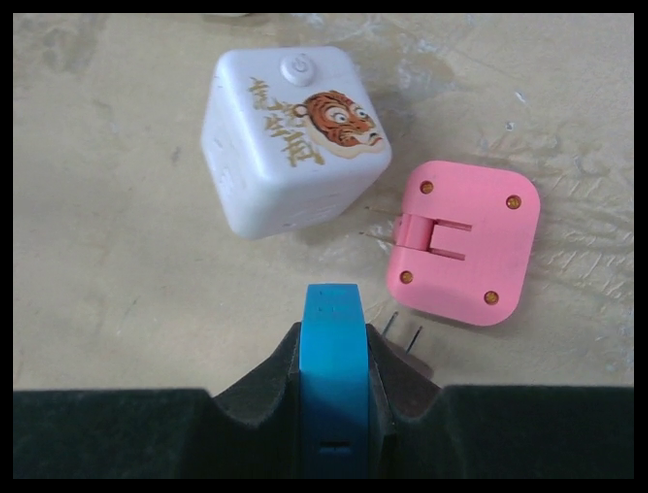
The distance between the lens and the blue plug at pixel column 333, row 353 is 9.7 cm.
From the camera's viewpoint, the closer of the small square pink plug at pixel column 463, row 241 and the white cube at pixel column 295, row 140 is the white cube.
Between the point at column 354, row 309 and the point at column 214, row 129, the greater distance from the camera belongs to the point at column 214, row 129.
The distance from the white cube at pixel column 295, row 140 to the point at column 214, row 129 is 4.2 cm.
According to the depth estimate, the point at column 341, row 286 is 13.4 cm from the camera.
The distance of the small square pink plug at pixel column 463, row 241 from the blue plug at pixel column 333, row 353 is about 9.7 cm.
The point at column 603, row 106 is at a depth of 16.9 cm.
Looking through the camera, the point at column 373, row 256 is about 20.3 cm away.
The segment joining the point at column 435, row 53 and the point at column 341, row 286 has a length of 12.9 cm.
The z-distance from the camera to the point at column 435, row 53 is 19.6 cm.
